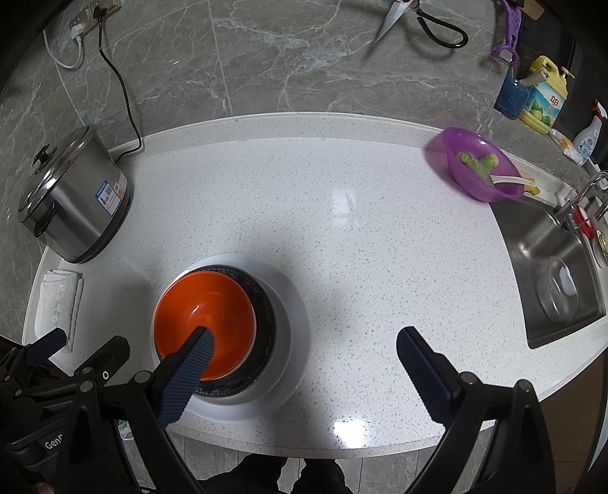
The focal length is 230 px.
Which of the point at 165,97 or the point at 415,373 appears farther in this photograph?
the point at 165,97

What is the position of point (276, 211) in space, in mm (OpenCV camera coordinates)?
(-46, -86, 383)

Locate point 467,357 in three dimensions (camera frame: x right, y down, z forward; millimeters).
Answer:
(243, 141, 266)

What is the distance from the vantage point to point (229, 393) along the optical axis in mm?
209

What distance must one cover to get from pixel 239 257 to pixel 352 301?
17.7 cm

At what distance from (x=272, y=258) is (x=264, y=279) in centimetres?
3.5

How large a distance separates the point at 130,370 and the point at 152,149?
52.6 cm

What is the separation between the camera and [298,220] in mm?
374

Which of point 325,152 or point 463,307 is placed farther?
point 325,152

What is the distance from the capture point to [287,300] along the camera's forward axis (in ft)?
1.045

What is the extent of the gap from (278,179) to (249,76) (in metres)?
0.229

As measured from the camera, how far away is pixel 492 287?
12.31 inches

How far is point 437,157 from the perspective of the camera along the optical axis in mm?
462

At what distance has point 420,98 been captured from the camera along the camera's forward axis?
0.362 meters

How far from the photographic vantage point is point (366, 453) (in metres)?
0.219

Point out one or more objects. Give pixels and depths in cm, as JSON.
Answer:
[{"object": "white speckled counter", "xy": [342, 228], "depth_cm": 36.6}]

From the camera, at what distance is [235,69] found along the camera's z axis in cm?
32.4

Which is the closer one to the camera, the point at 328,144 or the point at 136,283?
the point at 136,283
